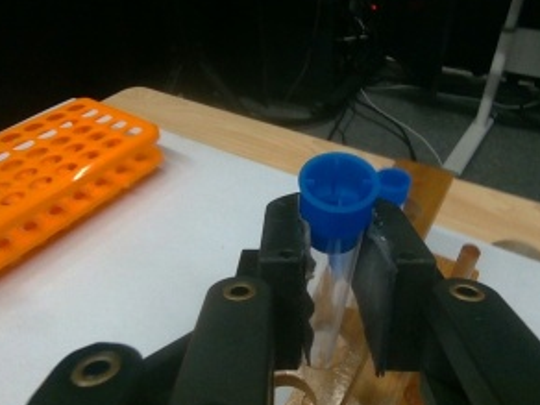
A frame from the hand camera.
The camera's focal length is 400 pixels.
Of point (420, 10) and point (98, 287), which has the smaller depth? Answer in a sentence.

Point (98, 287) is nearer the lens.

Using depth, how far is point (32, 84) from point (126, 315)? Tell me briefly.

About 1.078 meters apart.

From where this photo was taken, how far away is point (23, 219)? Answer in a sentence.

I'd estimate 0.301 meters.

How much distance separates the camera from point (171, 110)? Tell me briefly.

Looks like 0.543 meters.

